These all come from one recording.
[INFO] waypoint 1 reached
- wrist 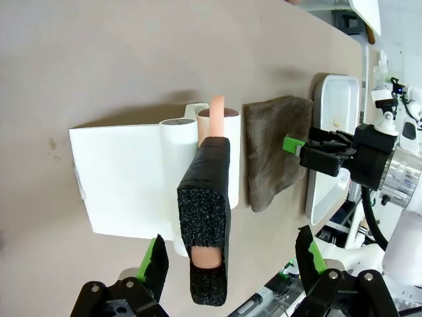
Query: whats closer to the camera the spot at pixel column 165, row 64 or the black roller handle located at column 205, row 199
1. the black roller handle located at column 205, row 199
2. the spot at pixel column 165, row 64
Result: 1. the black roller handle located at column 205, row 199
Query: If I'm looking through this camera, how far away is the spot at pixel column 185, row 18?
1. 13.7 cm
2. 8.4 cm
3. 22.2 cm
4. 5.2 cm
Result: 3. 22.2 cm
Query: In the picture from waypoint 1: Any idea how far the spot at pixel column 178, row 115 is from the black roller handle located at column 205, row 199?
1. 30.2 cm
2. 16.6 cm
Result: 2. 16.6 cm
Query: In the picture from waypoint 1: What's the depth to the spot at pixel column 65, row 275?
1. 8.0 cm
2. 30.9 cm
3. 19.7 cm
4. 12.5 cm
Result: 3. 19.7 cm
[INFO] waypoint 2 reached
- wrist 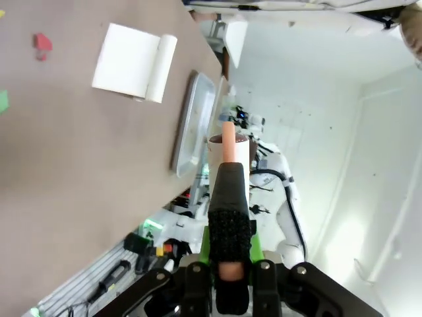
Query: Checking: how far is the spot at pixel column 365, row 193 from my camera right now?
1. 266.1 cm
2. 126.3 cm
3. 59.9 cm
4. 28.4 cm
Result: 1. 266.1 cm
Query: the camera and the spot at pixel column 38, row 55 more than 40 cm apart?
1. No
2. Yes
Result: 1. No
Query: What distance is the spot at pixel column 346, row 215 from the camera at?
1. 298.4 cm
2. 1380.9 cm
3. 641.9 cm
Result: 1. 298.4 cm
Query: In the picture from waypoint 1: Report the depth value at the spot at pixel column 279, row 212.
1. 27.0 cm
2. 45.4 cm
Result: 2. 45.4 cm
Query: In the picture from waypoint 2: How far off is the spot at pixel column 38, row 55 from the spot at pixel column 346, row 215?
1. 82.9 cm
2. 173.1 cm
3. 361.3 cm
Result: 3. 361.3 cm
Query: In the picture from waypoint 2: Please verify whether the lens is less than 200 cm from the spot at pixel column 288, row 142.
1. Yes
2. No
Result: 2. No
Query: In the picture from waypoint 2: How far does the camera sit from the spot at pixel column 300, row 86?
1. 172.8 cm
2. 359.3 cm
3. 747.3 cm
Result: 2. 359.3 cm
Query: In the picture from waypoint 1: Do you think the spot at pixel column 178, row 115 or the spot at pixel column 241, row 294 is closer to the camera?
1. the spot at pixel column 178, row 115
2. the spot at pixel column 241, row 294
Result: 1. the spot at pixel column 178, row 115
